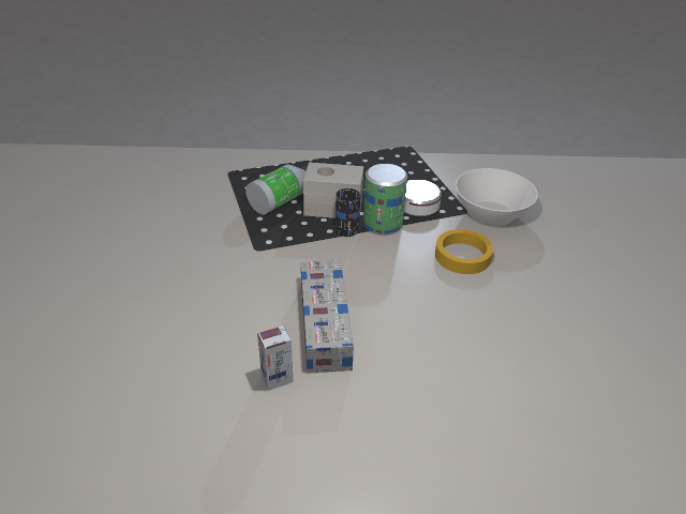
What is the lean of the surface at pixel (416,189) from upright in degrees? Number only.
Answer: 90
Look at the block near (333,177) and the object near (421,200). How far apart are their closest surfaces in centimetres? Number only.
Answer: 6.7
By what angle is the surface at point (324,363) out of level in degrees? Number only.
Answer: 90
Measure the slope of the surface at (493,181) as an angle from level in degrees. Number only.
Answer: 59
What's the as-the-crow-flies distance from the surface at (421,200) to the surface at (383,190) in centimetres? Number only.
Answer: 12.0
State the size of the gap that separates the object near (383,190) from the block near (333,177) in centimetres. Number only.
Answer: 0.9
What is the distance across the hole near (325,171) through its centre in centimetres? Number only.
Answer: 3.3
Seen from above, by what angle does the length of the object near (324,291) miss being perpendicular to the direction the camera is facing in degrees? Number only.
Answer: 84
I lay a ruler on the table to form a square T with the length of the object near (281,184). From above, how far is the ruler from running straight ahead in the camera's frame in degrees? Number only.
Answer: 49
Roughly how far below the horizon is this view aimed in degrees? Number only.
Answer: 38
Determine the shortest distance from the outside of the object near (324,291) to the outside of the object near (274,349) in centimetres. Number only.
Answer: 2.3
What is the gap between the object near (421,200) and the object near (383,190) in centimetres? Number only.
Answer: 1.8
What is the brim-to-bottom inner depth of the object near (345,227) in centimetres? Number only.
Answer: 7.3
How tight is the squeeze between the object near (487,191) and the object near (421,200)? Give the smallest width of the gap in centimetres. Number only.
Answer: 3.2
